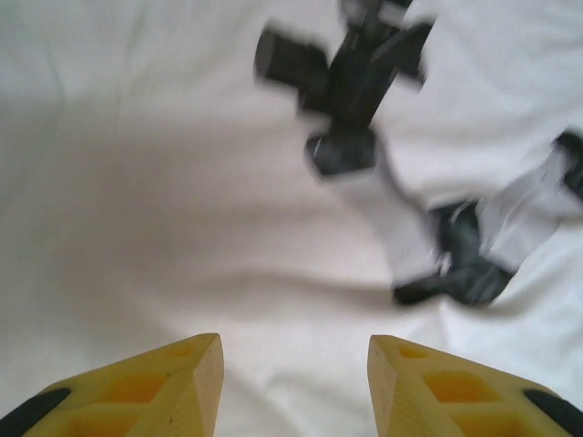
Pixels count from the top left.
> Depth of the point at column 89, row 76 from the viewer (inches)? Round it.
6
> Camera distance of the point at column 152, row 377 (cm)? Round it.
7
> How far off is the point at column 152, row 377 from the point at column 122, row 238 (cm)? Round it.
10
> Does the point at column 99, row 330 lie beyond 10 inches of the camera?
nope
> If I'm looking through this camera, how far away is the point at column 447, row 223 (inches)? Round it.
8
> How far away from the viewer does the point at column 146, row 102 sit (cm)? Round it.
17
